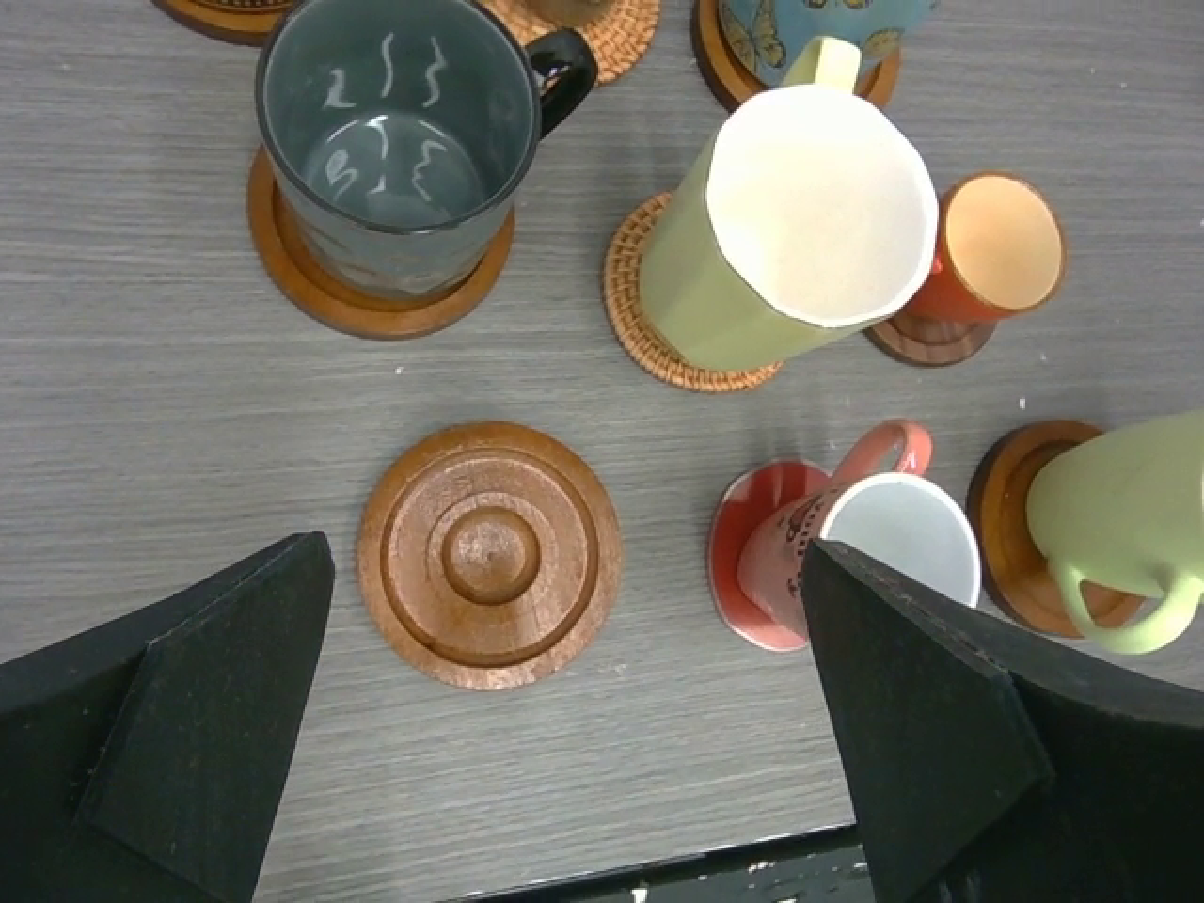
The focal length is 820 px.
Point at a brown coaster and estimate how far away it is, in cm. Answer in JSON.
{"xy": [488, 535], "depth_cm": 33.7}
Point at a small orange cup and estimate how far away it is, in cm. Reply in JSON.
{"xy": [998, 273], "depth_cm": 34.8}
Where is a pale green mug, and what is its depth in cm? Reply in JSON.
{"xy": [1197, 508], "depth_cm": 30.2}
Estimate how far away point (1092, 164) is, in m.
0.448
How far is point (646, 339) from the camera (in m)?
0.364
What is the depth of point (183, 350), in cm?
32.4
